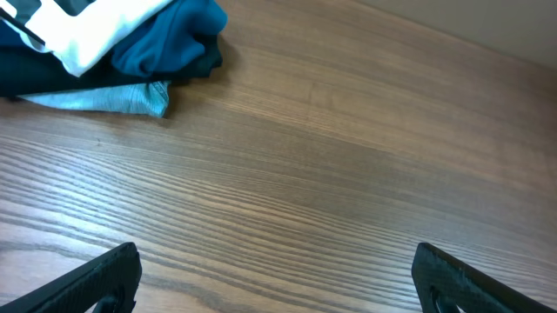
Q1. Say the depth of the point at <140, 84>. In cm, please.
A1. roughly 34.1 cm

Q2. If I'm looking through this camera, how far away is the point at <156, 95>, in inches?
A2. roughly 13.7 in

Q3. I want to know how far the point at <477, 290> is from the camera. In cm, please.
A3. roughly 6.6 cm

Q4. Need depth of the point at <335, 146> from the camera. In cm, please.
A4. roughly 42.7 cm

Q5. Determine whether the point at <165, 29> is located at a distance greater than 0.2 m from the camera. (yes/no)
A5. yes

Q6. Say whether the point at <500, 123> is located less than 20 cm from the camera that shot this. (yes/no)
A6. no

